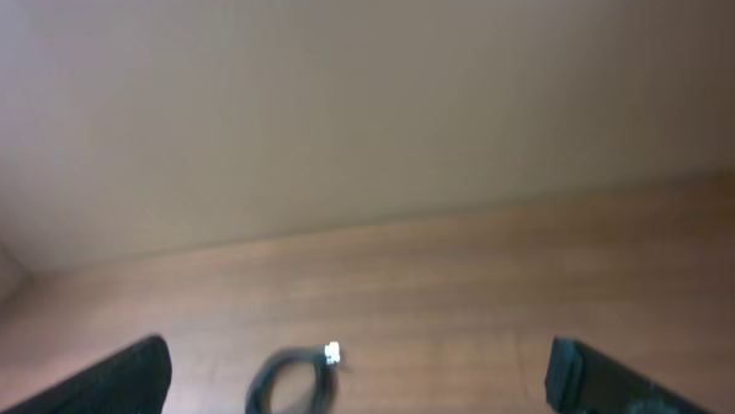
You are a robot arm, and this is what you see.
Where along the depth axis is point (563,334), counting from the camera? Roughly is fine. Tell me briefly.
About 514 mm.
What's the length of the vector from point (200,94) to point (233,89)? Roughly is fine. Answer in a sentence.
It's about 62 mm.
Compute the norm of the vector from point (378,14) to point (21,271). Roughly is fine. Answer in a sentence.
They're about 1051 mm apart.
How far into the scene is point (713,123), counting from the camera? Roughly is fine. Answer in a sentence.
I'd say 656 mm.
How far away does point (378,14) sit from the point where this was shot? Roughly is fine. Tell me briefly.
Roughly 601 mm.
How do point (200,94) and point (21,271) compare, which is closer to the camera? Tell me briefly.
Point (200,94).
